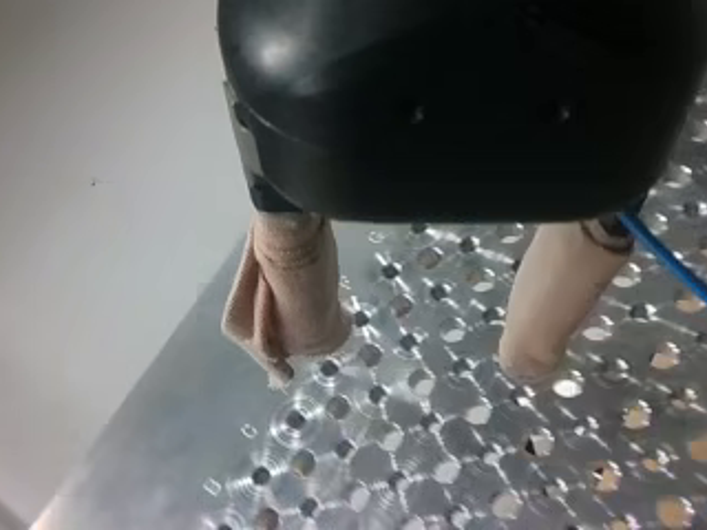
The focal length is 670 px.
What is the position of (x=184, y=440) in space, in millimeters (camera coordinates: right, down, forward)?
(-56, 59, 227)

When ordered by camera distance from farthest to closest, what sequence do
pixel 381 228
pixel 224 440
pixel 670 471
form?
1. pixel 381 228
2. pixel 224 440
3. pixel 670 471

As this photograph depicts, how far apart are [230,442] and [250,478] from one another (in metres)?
0.014

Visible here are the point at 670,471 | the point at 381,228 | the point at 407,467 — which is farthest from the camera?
the point at 381,228

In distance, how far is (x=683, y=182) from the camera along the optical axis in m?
0.217

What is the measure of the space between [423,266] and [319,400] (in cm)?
5.8

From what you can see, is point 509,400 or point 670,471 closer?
point 670,471

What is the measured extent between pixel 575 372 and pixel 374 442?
2.57 inches

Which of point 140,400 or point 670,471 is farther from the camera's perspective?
point 140,400

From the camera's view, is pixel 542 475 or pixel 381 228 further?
pixel 381 228

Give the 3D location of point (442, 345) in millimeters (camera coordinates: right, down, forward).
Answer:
(29, 26, 215)

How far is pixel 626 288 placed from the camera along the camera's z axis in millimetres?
206

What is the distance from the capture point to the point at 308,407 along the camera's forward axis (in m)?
0.219

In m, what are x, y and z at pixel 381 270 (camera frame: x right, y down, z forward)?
(0.010, 0.002, 0.236)

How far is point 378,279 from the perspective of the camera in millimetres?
234

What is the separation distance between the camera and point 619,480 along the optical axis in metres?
0.182

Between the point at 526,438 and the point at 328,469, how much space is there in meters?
0.062

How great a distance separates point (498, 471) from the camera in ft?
0.631

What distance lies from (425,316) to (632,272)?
0.067m

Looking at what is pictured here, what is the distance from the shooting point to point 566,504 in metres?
0.183

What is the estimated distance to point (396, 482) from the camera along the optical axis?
0.655 ft

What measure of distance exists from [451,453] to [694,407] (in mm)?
70

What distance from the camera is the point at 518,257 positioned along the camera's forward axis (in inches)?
8.76
